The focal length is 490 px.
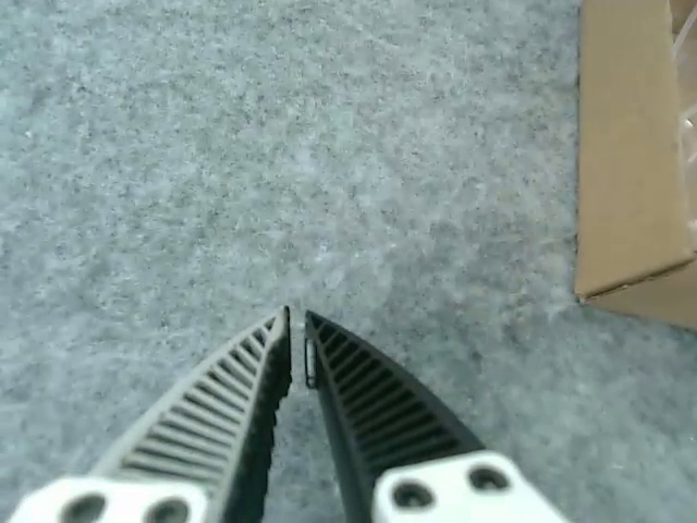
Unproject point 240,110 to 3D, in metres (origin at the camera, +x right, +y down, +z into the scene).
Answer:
(-0.041, -0.059, 0.188)

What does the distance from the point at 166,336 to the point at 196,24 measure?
0.407ft

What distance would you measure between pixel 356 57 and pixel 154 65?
80mm

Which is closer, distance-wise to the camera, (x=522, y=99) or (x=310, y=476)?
(x=310, y=476)

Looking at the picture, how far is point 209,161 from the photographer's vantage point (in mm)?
180

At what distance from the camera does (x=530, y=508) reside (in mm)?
71

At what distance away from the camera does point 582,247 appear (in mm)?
188

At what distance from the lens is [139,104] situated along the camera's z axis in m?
0.18

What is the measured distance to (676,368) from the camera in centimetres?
18.1

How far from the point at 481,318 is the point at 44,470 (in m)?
0.15

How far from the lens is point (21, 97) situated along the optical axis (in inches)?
6.95

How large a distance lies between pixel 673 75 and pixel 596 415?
119 millimetres

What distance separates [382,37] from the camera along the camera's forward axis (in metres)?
0.21

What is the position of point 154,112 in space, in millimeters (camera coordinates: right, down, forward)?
(-72, -57, 182)

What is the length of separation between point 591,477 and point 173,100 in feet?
0.65

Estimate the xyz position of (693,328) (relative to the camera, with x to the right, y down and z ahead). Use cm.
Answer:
(12.8, 2.3, 18.2)

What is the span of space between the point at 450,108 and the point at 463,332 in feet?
0.31

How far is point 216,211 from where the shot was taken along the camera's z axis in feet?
0.57

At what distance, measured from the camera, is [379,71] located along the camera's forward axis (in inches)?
7.98
